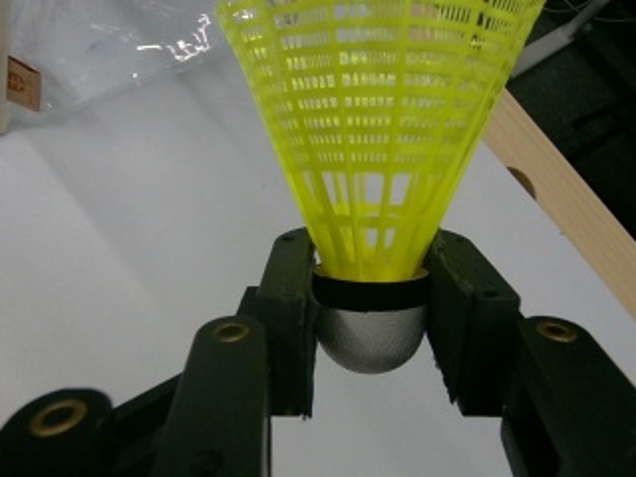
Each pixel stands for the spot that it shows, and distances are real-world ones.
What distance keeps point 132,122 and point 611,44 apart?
182.4 cm

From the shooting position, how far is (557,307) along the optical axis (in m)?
0.351

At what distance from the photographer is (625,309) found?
0.364 m

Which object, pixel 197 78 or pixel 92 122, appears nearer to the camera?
pixel 92 122

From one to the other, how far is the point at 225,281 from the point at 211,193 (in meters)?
0.064

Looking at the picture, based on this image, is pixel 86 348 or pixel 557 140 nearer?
pixel 86 348

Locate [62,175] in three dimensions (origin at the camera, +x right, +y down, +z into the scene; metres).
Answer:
(-0.167, -0.041, 0.288)

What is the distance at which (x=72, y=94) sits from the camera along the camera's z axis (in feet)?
1.007

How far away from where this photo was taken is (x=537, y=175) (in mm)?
421

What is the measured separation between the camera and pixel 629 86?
1.486 m

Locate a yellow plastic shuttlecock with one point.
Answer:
[380,120]

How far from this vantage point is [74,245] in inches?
10.90

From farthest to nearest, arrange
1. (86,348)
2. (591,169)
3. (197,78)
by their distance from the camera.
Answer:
(591,169) > (197,78) > (86,348)

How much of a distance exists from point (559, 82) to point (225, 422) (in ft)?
5.461

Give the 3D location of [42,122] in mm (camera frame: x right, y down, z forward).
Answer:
(-185, -78, 296)

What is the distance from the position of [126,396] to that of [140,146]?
166 millimetres

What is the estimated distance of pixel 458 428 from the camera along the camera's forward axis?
302 millimetres

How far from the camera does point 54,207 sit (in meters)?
0.281
